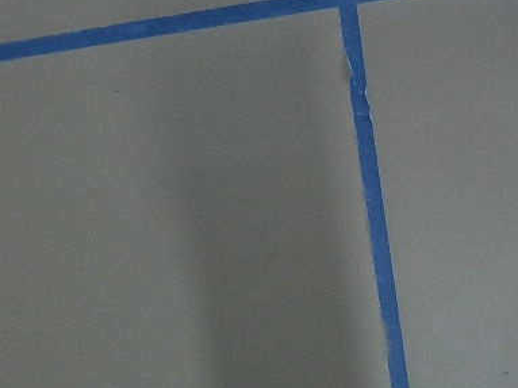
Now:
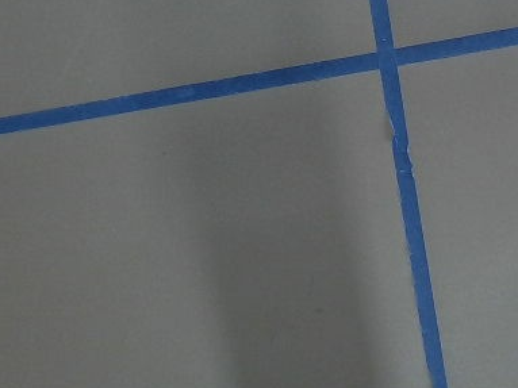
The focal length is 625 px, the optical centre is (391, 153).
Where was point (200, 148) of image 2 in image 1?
[152, 86]
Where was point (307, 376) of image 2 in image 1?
[259, 323]
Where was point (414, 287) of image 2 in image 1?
[370, 234]
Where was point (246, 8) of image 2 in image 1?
out of view
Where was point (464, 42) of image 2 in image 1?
out of view
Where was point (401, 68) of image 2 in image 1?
[360, 6]
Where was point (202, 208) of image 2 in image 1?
[153, 149]
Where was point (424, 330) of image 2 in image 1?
[379, 278]
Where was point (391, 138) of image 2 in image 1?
[349, 79]
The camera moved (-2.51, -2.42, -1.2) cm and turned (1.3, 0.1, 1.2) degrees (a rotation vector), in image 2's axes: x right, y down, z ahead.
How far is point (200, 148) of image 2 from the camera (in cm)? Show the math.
Match in image 1: (152, 86)
Lens distortion: small
With the camera's turn undone = (152, 86) rotated by (-1.3, -0.1, -1.2) degrees = (150, 105)
Disparity in x = 150 − 200 = -50 px
Pixels from centre = 150 − 391 = -241 px
Depth = (focal length × move right − pixels from centre × move ahead) ÷ disparity = (625 × (-2.51) − (-241) × (-1.2)) ÷ (-50) = (-1568.75 − 289.2) ÷ (-50) = -1857.95 ÷ (-50) = 37.2 cm
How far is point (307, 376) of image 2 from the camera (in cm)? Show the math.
Match in image 1: (259, 323)
Lens distortion: small
With the camera's turn undone = (259, 323) rotated by (-1.3, -0.1, -1.2) degrees = (261, 341)
Disparity in x = 261 − 307 = -46 px
Pixels from centre = 261 − 391 = -130 px
Depth = (focal length × move right − pixels from centre × move ahead) ÷ disparity = (625 × (-2.51) − (-130) × (-1.2)) ÷ (-46) = (-1568.75 − 156) ÷ (-46) = -1724.75 ÷ (-46) = 37.5 cm
